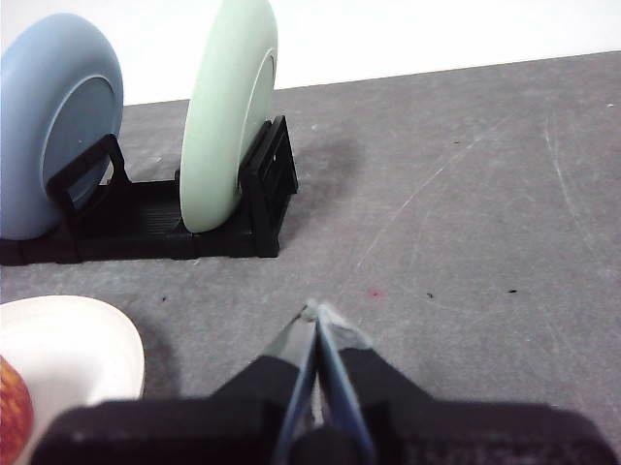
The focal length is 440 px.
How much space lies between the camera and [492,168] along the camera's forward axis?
429 mm

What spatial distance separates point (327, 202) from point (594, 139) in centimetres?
28.1

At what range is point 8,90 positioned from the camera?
0.287m

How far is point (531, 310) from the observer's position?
27.6cm

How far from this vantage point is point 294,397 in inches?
3.34

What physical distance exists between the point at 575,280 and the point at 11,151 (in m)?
0.392

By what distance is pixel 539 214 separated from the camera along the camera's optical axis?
356 millimetres

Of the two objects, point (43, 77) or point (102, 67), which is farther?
point (102, 67)

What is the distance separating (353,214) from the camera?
1.298ft

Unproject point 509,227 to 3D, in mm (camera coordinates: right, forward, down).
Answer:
(152, 348, -3)

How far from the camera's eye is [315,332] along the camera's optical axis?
0.362ft

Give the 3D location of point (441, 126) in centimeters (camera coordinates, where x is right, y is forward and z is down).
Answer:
(14.9, 53.0, -12.7)

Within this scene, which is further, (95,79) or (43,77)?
(95,79)

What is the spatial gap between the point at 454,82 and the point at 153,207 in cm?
47.0

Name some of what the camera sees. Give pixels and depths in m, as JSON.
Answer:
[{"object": "apple", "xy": [13, 408], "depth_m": 0.220}]

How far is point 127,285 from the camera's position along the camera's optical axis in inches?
13.92

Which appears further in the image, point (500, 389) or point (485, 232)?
point (485, 232)
